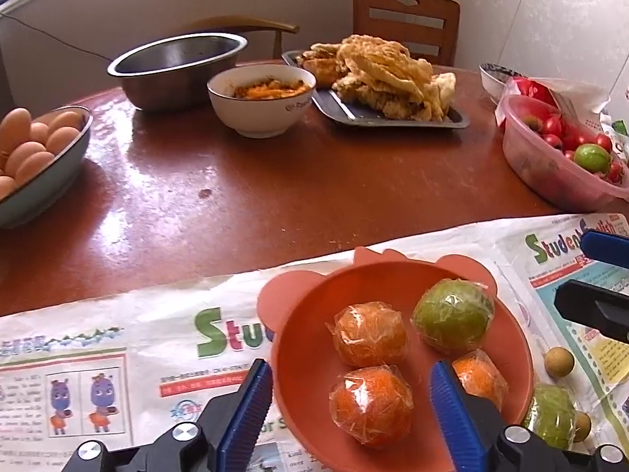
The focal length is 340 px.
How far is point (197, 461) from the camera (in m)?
0.07
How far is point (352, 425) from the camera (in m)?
0.15
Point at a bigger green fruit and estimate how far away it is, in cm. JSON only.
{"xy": [452, 315], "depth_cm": 18.1}
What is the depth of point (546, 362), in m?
0.21
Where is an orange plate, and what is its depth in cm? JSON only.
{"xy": [299, 300], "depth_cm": 18.9}
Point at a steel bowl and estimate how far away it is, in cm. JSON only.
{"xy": [167, 74], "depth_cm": 27.7}
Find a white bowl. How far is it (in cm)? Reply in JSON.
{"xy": [253, 119], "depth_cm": 29.0}
